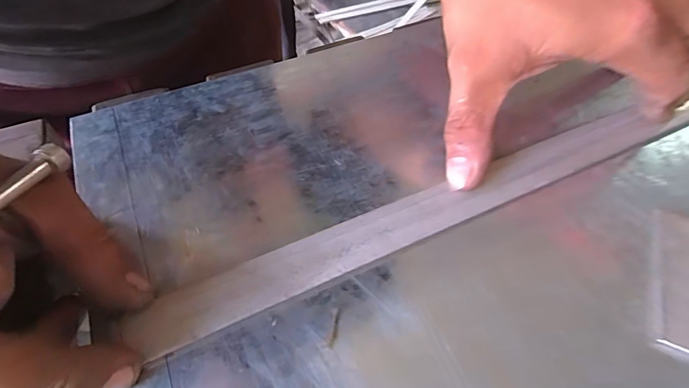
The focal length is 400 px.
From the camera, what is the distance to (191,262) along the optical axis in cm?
18.5

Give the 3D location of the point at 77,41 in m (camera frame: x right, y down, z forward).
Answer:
(-0.198, -0.113, 0.289)

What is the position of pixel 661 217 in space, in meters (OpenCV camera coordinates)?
(0.153, 0.011, 0.196)

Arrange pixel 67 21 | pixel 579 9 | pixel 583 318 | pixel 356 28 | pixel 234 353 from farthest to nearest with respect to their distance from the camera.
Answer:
1. pixel 356 28
2. pixel 67 21
3. pixel 583 318
4. pixel 579 9
5. pixel 234 353

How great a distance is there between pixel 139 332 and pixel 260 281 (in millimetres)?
51

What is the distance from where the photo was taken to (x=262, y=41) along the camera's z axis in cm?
47.9

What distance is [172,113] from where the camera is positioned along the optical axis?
0.828ft

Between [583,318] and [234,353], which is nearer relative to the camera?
[234,353]

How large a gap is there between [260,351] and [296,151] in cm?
11.3

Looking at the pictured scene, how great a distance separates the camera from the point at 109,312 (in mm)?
162

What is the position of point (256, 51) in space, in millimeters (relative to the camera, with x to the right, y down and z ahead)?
(-104, -167, 464)

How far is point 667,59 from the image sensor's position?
0.20 metres

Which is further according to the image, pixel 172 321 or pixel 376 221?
pixel 376 221

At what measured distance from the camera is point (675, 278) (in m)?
0.17

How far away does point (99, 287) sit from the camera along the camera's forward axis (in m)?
0.16

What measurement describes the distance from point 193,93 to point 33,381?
0.19m

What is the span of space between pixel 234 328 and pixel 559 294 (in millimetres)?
193

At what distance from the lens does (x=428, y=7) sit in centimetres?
132.2

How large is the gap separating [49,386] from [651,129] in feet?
1.02

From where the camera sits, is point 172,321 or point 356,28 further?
point 356,28

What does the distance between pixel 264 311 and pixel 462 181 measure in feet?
0.38

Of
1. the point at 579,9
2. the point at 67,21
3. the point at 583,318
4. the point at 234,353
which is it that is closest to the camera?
the point at 234,353

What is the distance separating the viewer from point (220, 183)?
21.4cm
